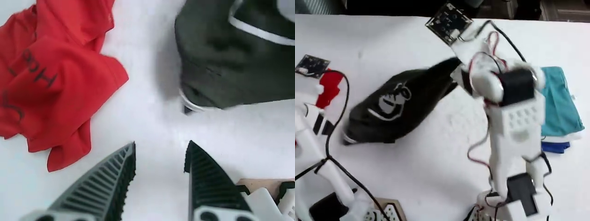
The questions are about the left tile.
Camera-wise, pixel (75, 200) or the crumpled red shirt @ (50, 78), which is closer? pixel (75, 200)
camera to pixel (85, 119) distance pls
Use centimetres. 23.2
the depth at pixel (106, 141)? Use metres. 0.265
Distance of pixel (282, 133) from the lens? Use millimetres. 226
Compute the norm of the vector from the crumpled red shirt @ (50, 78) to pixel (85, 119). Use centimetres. 5.4
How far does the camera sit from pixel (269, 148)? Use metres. 0.232
